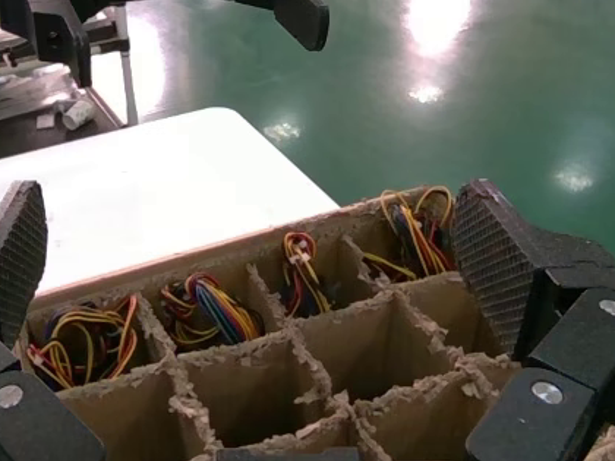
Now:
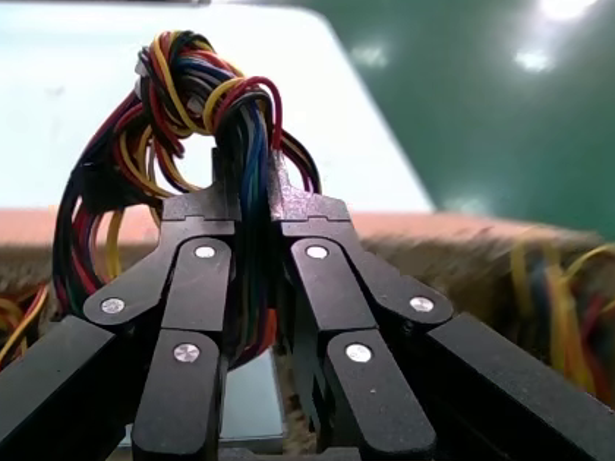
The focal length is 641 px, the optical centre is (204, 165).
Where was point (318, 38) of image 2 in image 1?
[237, 128]
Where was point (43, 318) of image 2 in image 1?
[139, 313]
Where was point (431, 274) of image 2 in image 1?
[342, 230]
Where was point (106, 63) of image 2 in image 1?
[78, 188]
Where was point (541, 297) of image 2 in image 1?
[401, 225]
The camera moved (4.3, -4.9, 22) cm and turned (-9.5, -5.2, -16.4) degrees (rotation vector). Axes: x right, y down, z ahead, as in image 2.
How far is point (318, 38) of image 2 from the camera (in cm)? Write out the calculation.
In image 1: (237, 128)
Lens distortion: small
Without the rotation = (237, 128) rotated by (9.5, 5.2, 16.4) degrees = (321, 40)
Shift in x = 321 - 318 = 3 px, too small to triangulate
Depth ~ 101.8 cm
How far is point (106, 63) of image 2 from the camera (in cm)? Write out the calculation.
In image 1: (78, 188)
Lens distortion: small
Without the rotation = (78, 188) rotated by (9.5, 5.2, 16.4) degrees = (150, 55)
Shift in x = 150 - 106 = 44 px
Pixels from centre = 150 - 204 = -54 px
Depth = (focal length * move right - pixels from centre * move ahead) / shift = (641 * 4.3 - (-54) * 22) / 44 = (2756.3 - (-1188)) / 44 = 3944.3 / 44 = 89.6 cm
